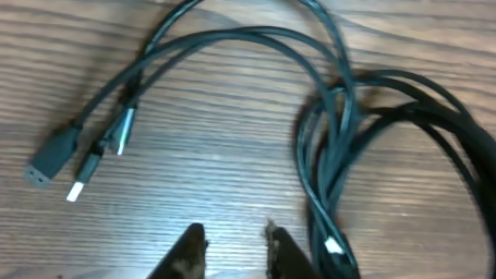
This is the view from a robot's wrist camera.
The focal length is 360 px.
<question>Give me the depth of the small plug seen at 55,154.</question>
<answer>0.178 m</answer>
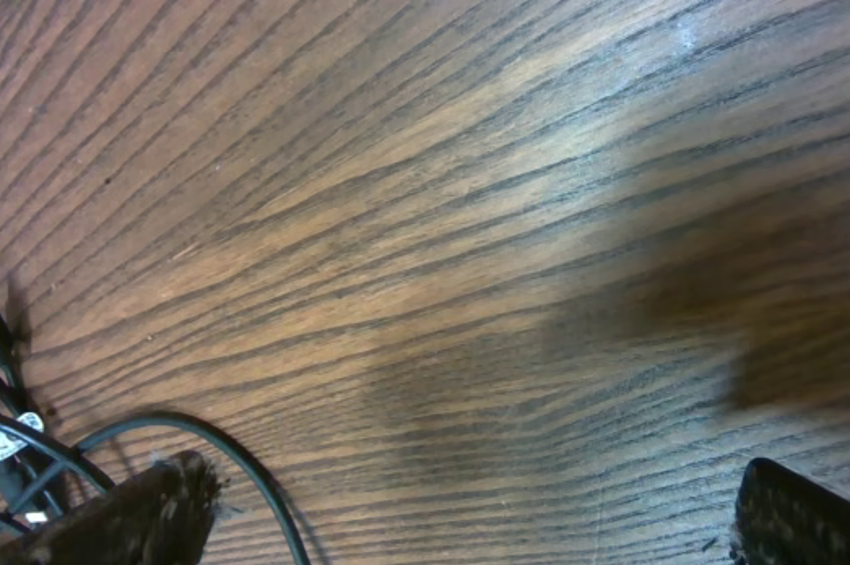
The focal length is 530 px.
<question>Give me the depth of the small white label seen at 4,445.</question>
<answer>0.207 m</answer>
